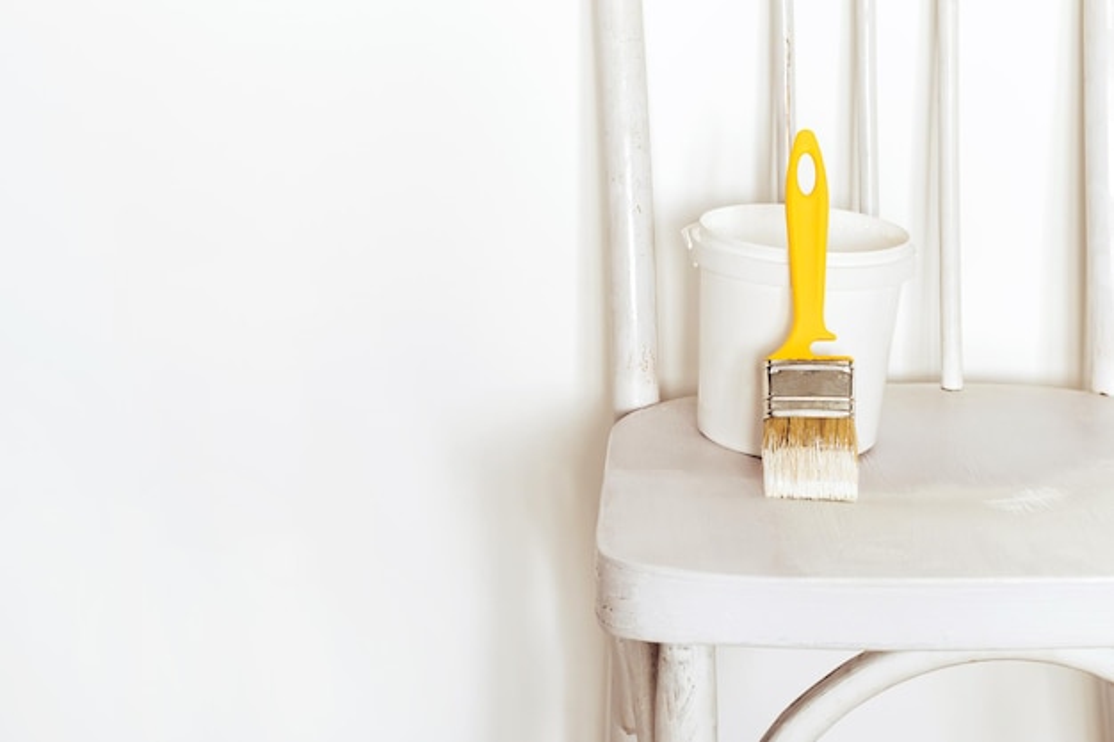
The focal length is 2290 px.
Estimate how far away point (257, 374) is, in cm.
167.0
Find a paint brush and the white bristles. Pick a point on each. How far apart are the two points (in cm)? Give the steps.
Paint brush: at (798, 369), depth ≈ 136.3 cm
White bristles: at (810, 458), depth ≈ 133.0 cm
Offset in the image plane ≈ 5.2 cm
Depth offset = 136.3 − 133.0 = 3.3 cm
Total distance = √(offset in the image plane² + depth offset²) = √(5.2² + 3.3²) = 6.2 cm
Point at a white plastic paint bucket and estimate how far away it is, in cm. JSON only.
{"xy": [766, 312], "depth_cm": 138.8}
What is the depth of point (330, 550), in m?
1.699
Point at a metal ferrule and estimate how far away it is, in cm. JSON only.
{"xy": [810, 388], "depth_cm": 136.3}
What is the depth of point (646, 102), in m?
1.538
